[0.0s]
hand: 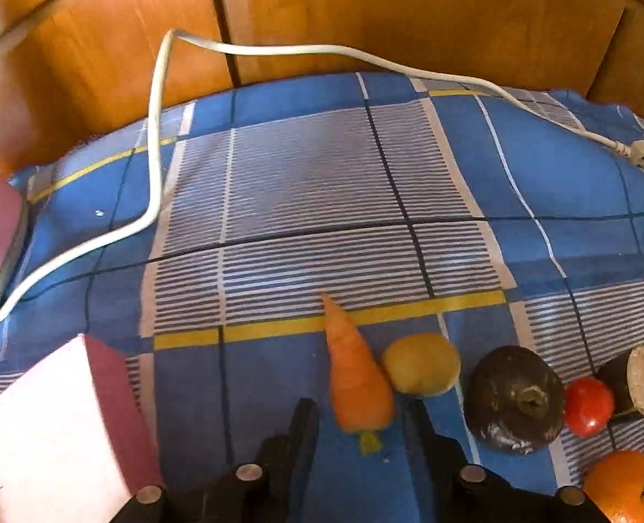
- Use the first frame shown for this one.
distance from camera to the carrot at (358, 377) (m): 0.109
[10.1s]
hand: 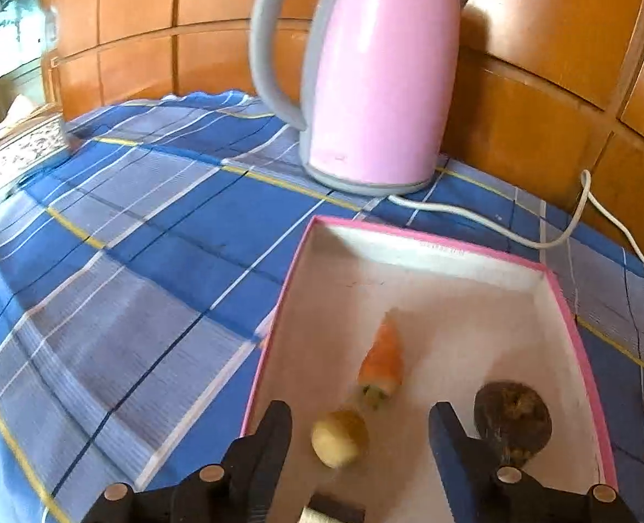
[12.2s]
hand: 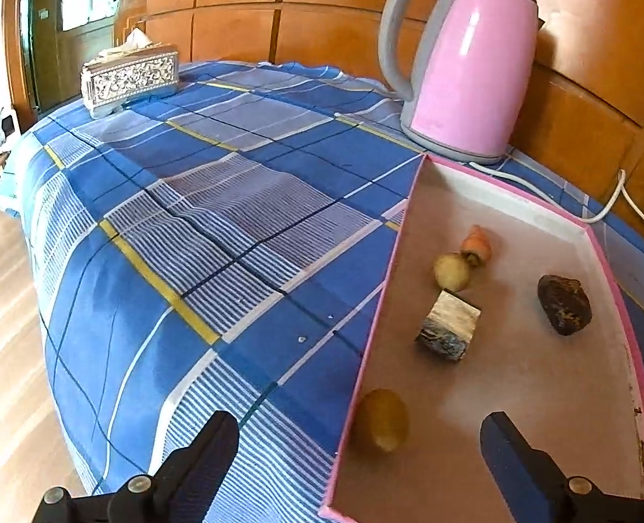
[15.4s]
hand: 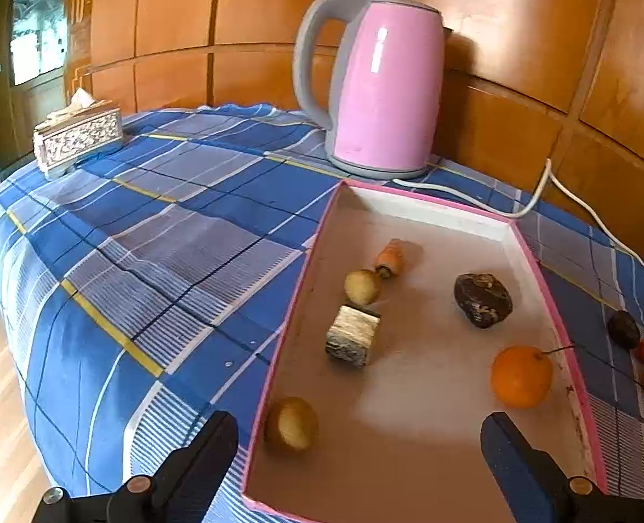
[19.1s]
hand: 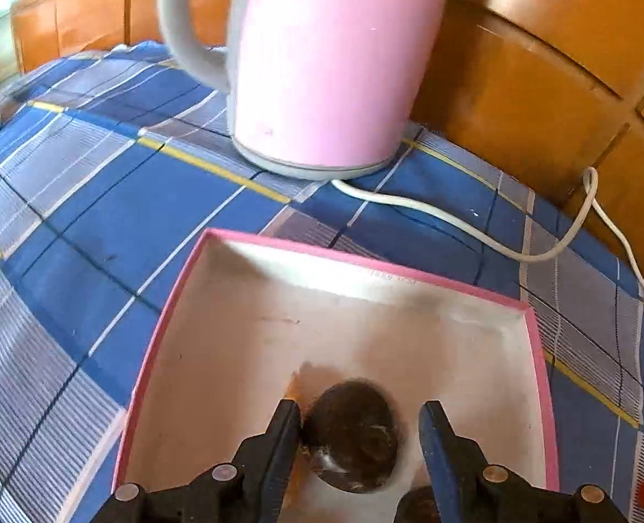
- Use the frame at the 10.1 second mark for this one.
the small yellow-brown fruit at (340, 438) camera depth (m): 0.123
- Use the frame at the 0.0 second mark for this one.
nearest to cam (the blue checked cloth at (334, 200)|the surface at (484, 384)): surface at (484, 384)
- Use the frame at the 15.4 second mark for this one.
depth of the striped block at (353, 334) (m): 0.174
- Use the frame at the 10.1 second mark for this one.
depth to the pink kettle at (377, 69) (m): 0.239
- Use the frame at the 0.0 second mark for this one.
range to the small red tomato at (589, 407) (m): 0.090
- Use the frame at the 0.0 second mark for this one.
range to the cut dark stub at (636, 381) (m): 0.089
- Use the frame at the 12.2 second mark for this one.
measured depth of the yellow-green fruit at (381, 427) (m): 0.112
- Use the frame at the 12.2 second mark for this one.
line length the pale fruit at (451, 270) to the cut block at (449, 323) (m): 0.049
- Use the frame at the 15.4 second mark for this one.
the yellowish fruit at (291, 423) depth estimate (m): 0.135
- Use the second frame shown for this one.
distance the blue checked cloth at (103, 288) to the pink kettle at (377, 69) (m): 0.264
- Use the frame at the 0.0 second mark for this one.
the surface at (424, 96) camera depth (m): 0.207
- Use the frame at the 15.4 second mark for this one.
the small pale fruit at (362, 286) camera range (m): 0.216
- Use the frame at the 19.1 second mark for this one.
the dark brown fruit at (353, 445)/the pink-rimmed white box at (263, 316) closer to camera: dark brown fruit
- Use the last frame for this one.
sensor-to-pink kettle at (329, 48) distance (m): 0.169
